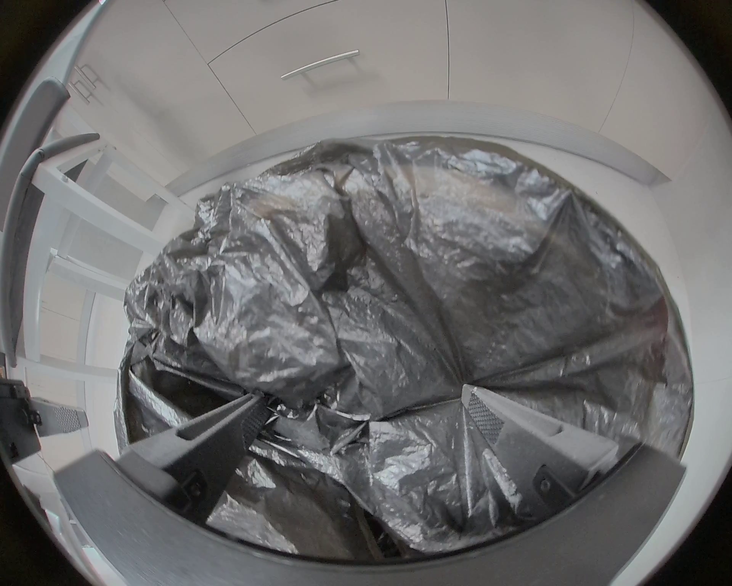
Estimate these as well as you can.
As for point [345, 127] and point [361, 109], the farther away is point [345, 127].
Comparing point [205, 191] with point [395, 118], the nearer to the camera is point [395, 118].
Of point [209, 153] and point [487, 132], the camera is farther from point [209, 153].
The distance of point [345, 127] from point [361, 109] is about 0.072 m.
The depth of point [373, 131] is 0.427 m.
Point [205, 191] and point [373, 131] are 0.647 m apart.
